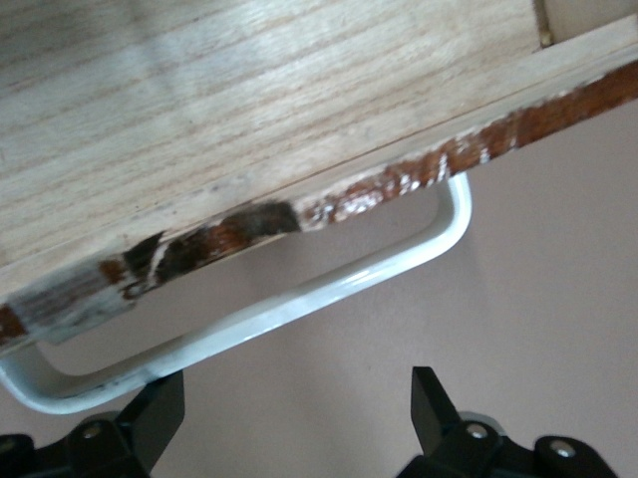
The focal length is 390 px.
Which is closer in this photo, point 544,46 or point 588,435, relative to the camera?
point 544,46

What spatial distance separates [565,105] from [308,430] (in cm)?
28.4

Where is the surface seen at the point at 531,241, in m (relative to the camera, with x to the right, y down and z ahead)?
(0.168, -0.001, 0.308)

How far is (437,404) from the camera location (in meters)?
0.122

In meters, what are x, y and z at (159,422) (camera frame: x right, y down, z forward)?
(-0.054, 0.060, 0.128)

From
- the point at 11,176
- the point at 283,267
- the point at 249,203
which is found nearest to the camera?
the point at 249,203

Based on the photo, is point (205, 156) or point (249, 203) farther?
point (205, 156)

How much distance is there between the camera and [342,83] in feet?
0.526

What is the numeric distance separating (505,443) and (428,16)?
0.525ft

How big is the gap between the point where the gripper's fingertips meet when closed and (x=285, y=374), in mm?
138

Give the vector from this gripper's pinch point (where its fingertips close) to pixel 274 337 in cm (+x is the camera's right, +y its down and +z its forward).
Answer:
(-2.5, 0.8, 12.6)

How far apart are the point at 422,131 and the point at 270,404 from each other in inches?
9.91

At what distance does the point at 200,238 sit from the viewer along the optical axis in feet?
0.332

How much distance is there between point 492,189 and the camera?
11.70 inches

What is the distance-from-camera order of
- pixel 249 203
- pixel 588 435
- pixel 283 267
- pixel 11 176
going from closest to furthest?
pixel 249 203 → pixel 11 176 → pixel 283 267 → pixel 588 435

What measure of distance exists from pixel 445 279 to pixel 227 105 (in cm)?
21.6

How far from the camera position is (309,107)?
0.525 ft

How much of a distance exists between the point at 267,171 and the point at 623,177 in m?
0.330

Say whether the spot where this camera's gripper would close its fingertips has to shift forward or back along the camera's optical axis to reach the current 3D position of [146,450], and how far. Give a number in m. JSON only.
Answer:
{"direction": "back", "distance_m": 0.045}

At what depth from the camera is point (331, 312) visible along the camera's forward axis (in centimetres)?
29.3

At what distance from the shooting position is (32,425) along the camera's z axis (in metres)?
0.274

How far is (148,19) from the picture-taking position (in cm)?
14.7

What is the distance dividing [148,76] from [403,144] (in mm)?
107

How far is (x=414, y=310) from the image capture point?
30.3cm

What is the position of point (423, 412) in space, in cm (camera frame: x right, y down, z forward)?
(3.5, 5.9, 13.4)

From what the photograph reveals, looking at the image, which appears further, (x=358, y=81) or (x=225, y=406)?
(x=225, y=406)

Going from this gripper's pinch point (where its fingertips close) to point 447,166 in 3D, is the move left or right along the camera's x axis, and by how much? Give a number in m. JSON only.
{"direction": "right", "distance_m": 0.045}
